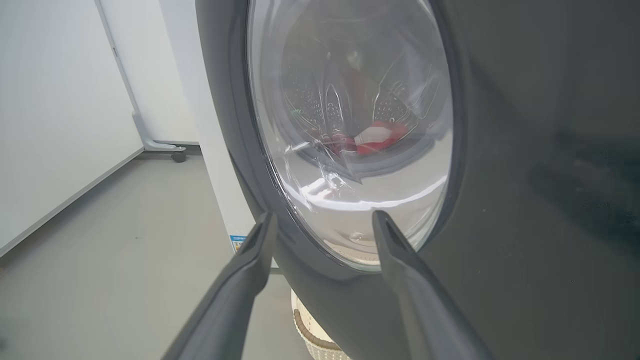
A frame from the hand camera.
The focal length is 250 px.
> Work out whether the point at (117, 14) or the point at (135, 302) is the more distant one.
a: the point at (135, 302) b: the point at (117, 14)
b
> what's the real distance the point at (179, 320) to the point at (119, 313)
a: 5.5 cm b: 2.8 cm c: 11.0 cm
c
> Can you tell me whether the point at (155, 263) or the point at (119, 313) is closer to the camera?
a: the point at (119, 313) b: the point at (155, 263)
a
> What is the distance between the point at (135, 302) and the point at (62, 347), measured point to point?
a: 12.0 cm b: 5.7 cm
a
